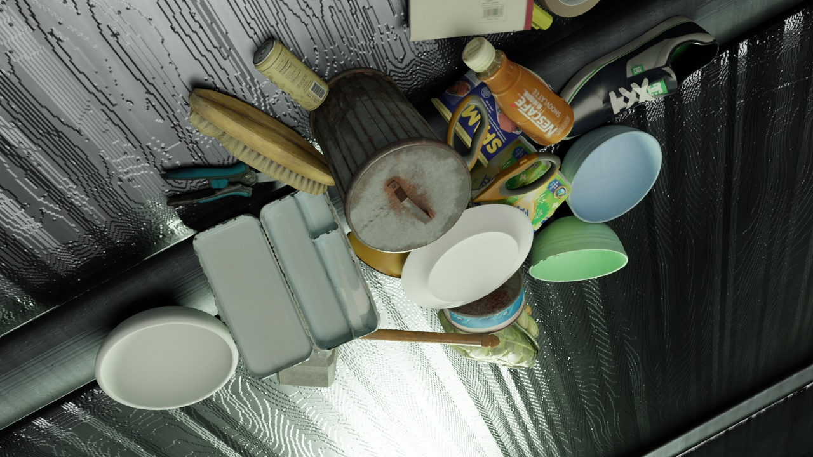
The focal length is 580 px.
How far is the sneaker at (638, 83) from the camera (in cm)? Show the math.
Edge pixels: (568, 134), (719, 48)
Real span parallel to the image plane: about 23.1 cm
Apparent span = sqrt((719 - 568)^2 + (134 - 48)^2) = 174 px
Distance from the camera = focal length * real span / apparent span = 580 * 23.1 / 174 = 77.0 cm
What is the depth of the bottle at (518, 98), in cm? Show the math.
Edge pixels: (465, 46), (566, 136)
Real span parallel to the image plane: about 15.5 cm
Apparent span = sqrt((566 - 465)^2 + (136 - 46)^2) = 135 px
Distance from the camera = focal length * real span / apparent span = 580 * 15.5 / 135 = 66.6 cm
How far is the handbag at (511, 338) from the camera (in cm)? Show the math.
Edge pixels: (444, 331), (538, 328)
Real span parallel to the image plane: about 15.5 cm
Apparent span = sqrt((538 - 444)^2 + (331 - 328)^2) = 94 px
Distance from the camera = focal length * real span / apparent span = 580 * 15.5 / 94 = 95.6 cm
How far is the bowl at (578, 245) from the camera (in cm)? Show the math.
Edge pixels: (528, 270), (628, 261)
Real span parallel to the image plane: about 15.8 cm
Apparent span = sqrt((628 - 528)^2 + (270 - 261)^2) = 100 px
Distance from the camera = focal length * real span / apparent span = 580 * 15.8 / 100 = 91.6 cm
